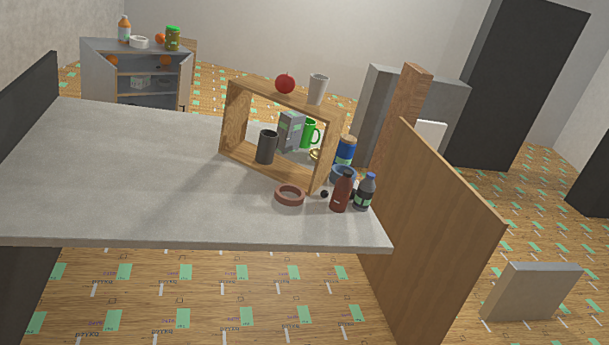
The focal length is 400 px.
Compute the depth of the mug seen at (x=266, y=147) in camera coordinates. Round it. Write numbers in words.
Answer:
one hundred forty-four centimetres
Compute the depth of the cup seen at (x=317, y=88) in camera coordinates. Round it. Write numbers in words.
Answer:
one hundred thirty-one centimetres
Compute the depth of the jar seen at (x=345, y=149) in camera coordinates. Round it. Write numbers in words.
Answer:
one hundred fifty-five centimetres
